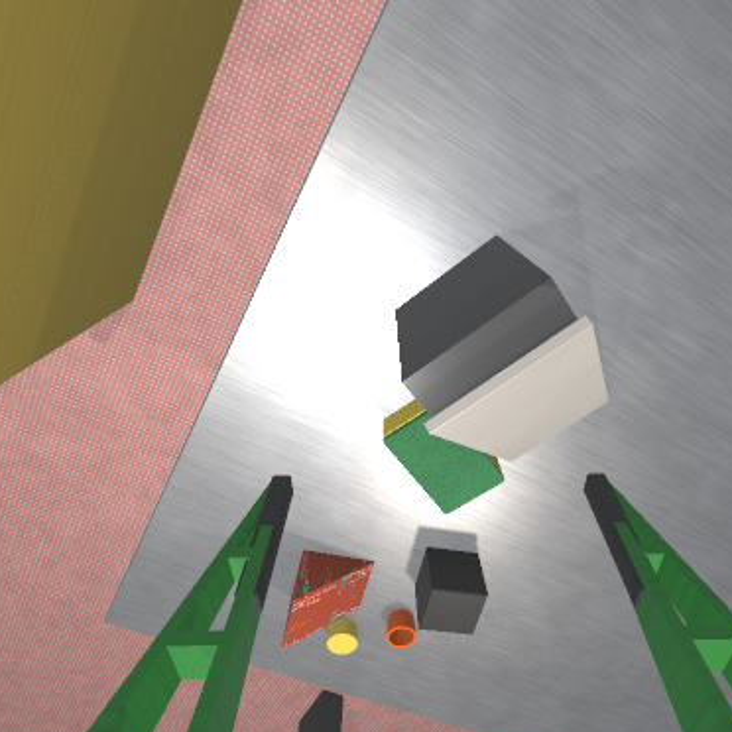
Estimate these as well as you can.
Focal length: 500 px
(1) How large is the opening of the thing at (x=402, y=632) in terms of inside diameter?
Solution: approx. 2.8 centimetres
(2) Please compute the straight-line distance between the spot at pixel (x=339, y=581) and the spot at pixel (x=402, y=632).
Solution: approx. 12.8 centimetres
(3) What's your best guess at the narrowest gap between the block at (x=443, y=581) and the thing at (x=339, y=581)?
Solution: approx. 5.1 centimetres
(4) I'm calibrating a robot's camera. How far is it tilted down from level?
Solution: approx. 66 degrees
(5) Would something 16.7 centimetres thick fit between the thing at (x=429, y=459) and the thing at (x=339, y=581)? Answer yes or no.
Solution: no
